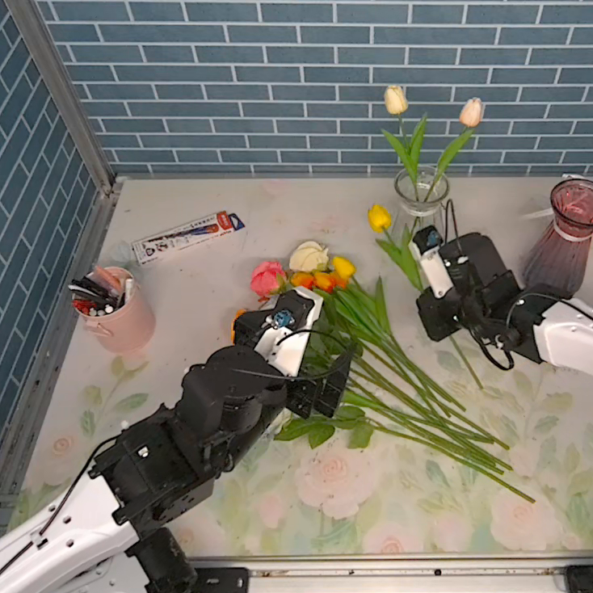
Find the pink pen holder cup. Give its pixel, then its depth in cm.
(113, 306), 89.6 cm
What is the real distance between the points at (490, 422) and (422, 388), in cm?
11.5
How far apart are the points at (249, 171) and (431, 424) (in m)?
0.66
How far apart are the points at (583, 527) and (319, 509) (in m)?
0.36
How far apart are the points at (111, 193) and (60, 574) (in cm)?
89.3
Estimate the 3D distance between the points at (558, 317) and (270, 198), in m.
0.73
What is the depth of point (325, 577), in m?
0.79
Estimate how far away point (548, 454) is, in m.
0.88
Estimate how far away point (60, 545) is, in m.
0.47
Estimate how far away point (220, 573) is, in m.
0.77
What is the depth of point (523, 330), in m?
0.64
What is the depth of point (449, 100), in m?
1.12
